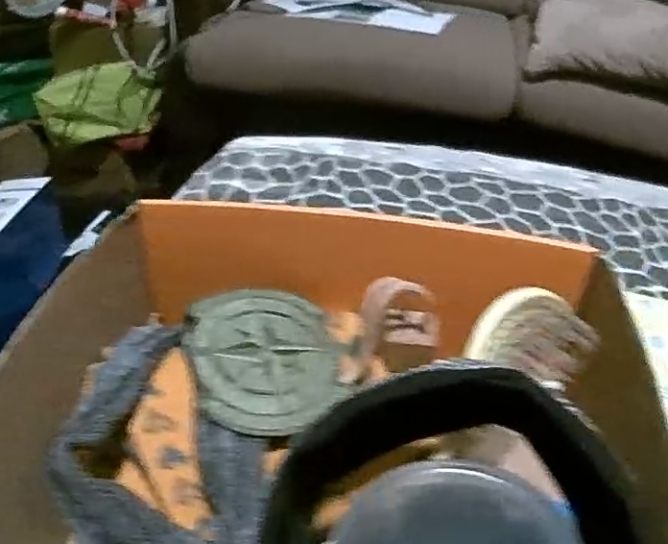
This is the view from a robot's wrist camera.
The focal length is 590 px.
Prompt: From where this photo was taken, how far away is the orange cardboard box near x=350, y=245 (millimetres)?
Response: 279 mm

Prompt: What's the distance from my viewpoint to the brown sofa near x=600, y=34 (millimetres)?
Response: 853 mm

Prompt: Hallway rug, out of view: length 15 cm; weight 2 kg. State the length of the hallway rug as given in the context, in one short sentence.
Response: The hallway rug is listed as 15 cm long.

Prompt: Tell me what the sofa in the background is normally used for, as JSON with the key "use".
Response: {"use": "sitting or lounging"}

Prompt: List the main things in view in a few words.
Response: Sofa, open box, round green disc, grey fabric, bags

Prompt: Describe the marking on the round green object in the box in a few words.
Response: A raised compass star

